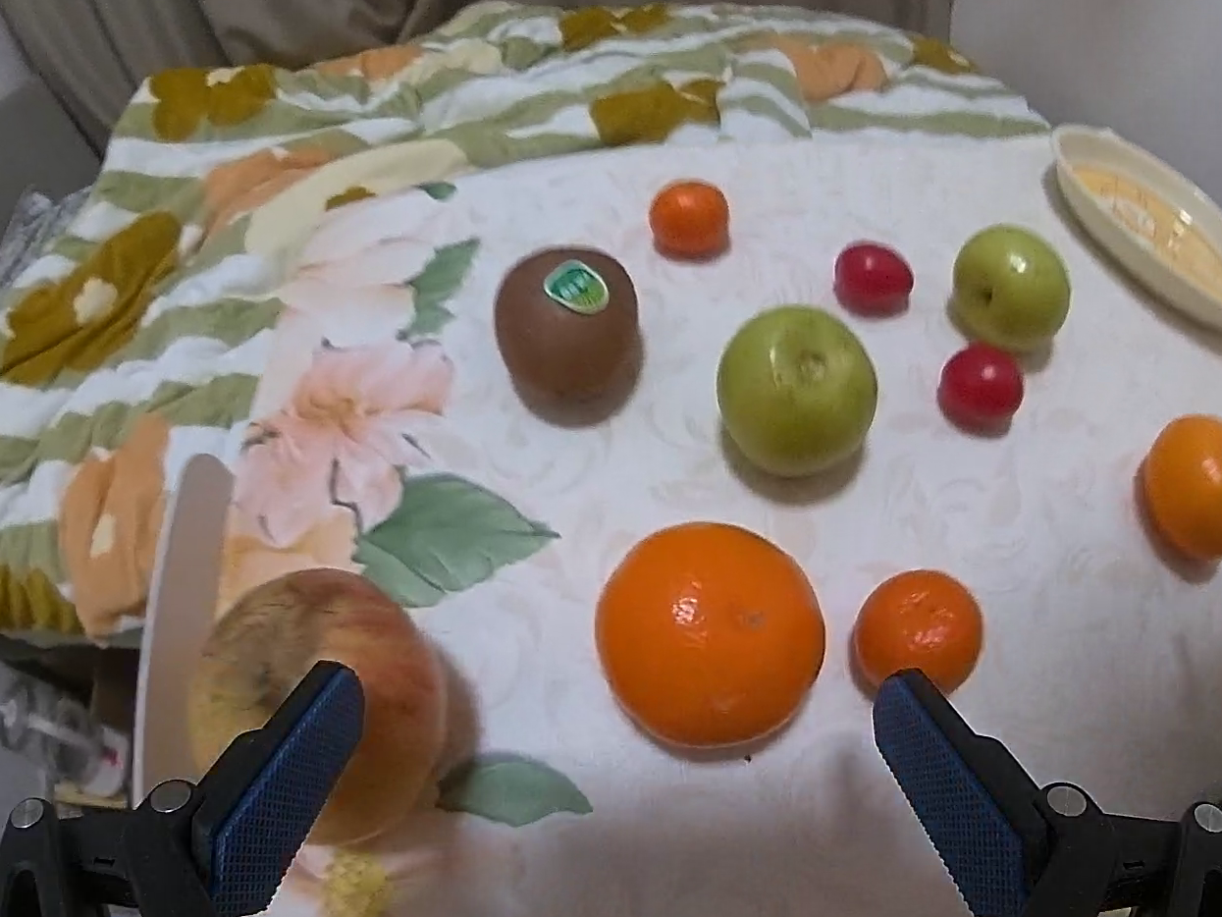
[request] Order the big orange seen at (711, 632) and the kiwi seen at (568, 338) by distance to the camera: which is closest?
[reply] big orange
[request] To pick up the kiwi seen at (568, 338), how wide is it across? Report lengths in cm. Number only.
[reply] 4.9
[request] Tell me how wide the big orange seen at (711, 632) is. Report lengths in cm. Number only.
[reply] 5.6
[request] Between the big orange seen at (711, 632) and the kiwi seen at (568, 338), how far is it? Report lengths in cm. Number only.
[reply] 10.9
